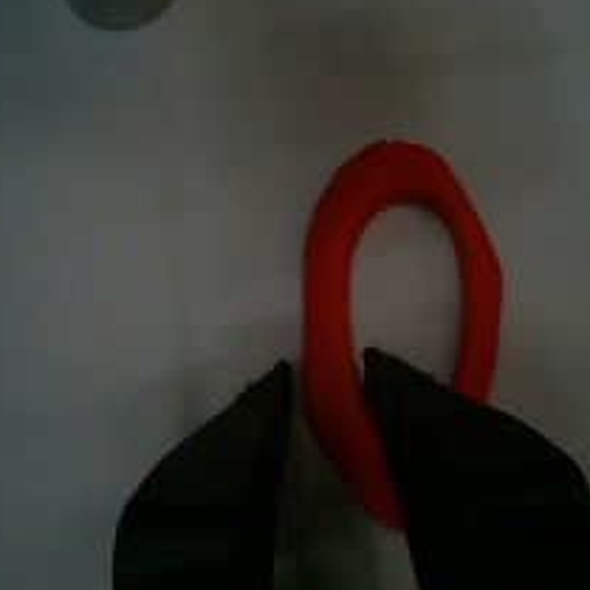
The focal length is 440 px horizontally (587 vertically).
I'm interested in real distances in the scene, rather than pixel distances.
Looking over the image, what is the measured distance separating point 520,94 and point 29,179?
0.577ft

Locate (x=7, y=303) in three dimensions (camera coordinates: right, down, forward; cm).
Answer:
(-9.6, 0.2, 15.2)

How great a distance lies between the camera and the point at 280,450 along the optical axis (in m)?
0.12

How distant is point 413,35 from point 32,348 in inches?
6.13

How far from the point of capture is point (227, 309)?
0.15 meters

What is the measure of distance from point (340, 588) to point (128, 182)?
122 millimetres

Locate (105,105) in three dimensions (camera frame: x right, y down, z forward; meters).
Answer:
(-0.068, -0.051, 0.162)

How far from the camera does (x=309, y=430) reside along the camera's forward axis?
5.51 inches

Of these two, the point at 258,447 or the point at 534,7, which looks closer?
the point at 258,447

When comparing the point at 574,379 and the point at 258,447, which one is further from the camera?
the point at 574,379

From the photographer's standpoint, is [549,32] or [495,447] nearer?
[495,447]

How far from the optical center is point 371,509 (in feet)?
0.42

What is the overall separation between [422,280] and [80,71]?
0.443ft

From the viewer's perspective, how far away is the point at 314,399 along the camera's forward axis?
13.4cm

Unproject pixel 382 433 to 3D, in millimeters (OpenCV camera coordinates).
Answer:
(26, 31, 129)

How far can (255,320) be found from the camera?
146mm

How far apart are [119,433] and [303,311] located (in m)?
0.07

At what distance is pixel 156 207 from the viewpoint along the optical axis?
0.15 meters

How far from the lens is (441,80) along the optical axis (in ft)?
0.51

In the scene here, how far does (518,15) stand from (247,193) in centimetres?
11.2

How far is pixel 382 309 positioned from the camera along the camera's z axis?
5.71 inches
